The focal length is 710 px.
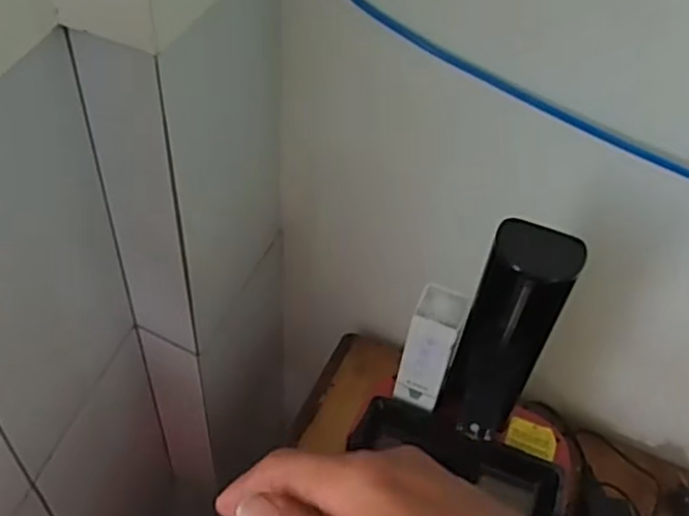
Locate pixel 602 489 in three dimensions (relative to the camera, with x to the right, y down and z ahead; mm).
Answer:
(306, 274, 841)

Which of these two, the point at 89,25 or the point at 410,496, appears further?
the point at 89,25

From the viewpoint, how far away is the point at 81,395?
2.525 ft

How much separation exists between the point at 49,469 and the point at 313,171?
1.521ft

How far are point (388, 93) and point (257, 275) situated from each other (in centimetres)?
30.0

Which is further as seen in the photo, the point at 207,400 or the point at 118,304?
the point at 207,400

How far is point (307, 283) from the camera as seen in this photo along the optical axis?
3.409 ft

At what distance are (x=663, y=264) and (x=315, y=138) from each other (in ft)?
1.44

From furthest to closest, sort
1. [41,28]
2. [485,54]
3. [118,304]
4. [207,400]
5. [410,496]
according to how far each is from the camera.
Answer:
[207,400] > [118,304] > [485,54] > [41,28] > [410,496]

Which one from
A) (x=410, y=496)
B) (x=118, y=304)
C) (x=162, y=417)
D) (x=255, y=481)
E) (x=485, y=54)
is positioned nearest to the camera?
(x=410, y=496)

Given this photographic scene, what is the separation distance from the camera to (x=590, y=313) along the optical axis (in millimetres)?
884

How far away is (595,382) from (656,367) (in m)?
0.08

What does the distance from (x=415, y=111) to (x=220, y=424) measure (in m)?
0.49

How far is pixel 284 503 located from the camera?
29.9 centimetres

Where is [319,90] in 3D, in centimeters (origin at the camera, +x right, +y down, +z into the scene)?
(-3.0, -20.2, 85.3)

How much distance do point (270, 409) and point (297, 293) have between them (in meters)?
0.22

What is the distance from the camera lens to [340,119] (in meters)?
0.87

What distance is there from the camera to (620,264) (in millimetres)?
843

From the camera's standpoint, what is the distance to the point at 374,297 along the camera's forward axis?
38.86 inches

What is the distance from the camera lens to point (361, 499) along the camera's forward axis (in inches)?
11.08

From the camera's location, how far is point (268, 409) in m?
1.14

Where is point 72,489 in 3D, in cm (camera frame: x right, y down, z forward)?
(-30.3, 25.8, 78.9)

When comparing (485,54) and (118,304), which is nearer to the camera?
(485,54)
